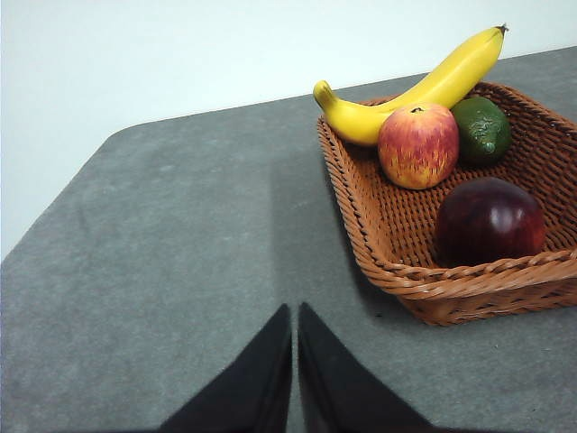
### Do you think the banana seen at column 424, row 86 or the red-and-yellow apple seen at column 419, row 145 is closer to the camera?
red-and-yellow apple

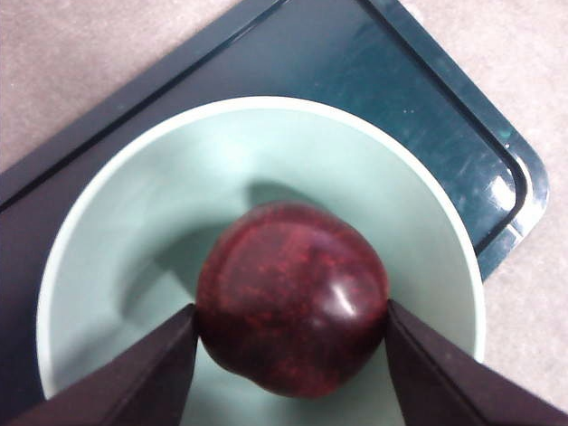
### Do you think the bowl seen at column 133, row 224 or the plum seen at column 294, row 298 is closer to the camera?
plum

